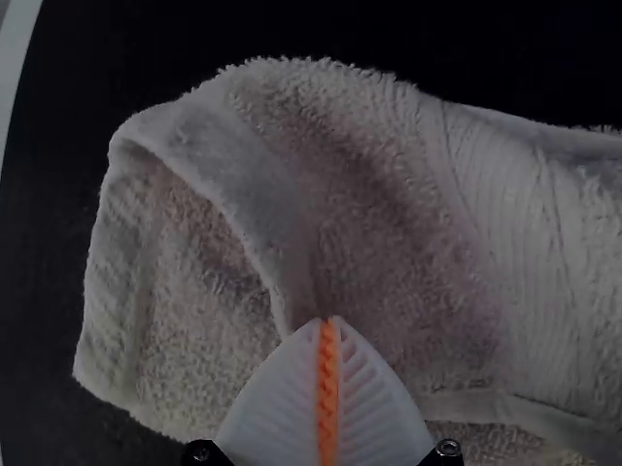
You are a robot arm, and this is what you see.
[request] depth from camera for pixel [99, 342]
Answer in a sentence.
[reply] The camera is 13.5 cm from pixel [99, 342].
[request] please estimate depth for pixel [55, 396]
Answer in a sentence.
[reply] I'd say 29.5 cm.
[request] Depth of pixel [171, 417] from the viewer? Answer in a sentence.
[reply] Its depth is about 14.2 cm.
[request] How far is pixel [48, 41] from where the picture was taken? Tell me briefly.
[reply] 33.5 cm or so.
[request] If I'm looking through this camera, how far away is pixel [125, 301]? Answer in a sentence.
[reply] I'd estimate 13.3 cm.
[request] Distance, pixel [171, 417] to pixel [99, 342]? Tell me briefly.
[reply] Just about 3.0 cm.
